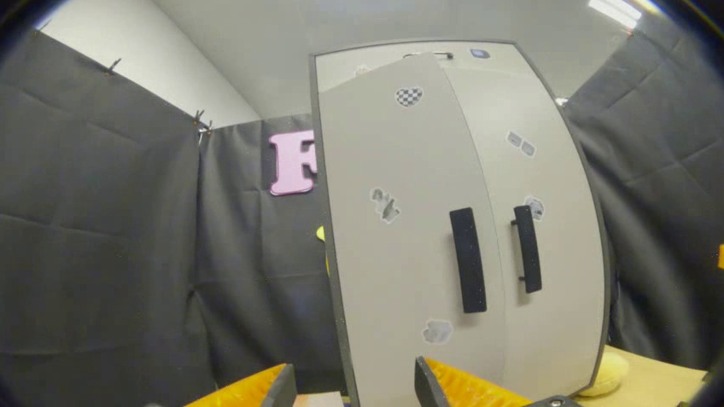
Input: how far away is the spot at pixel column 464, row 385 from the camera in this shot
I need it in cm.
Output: The depth is 9.6 cm.
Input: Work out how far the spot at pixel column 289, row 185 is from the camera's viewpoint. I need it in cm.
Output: Depth: 113.0 cm.
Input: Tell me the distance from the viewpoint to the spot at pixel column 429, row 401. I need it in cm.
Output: The camera is 9.4 cm from the spot at pixel column 429, row 401.
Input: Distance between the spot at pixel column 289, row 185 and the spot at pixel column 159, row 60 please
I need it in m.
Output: roughly 1.542 m
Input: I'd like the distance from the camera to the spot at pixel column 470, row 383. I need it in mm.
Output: I'd estimate 96 mm.
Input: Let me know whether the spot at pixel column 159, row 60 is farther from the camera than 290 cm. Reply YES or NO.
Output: NO
